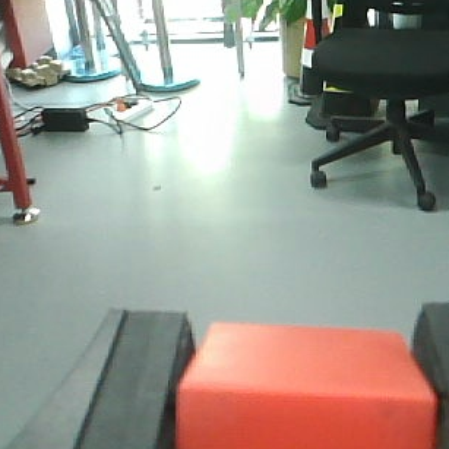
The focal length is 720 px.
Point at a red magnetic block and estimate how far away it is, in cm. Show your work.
Pixel: (306, 423)
Opposite edges: (177, 427), (433, 427)
Span in the image = 433 - 177 = 256 px
Physical span ≈ 3.0 cm
Distance from the camera = focal length × physical span / span in the image = 720 × 3.0 / 256 = 8.4 cm
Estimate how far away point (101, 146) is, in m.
2.69
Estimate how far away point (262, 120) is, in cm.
283.8
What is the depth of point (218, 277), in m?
1.89
